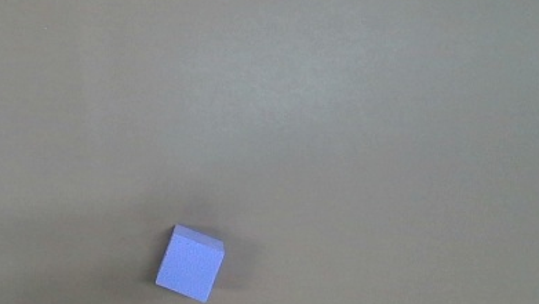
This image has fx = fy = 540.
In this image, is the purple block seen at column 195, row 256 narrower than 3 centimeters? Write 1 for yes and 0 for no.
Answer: 0
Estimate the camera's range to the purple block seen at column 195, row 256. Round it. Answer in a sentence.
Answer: It's 58 centimeters away.
